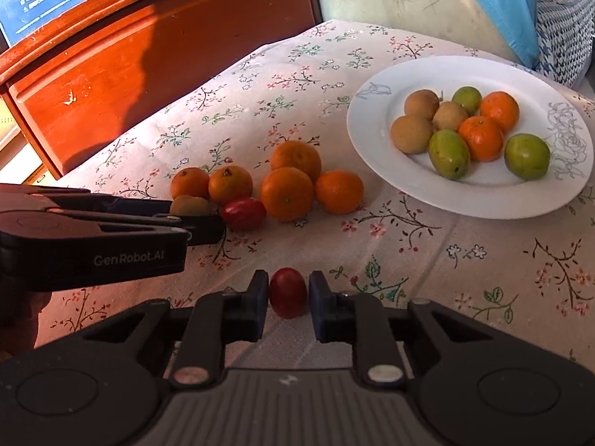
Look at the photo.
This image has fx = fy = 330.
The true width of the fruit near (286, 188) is 3 cm.
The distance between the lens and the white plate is 17 cm.
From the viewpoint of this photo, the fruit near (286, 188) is 20 cm away.
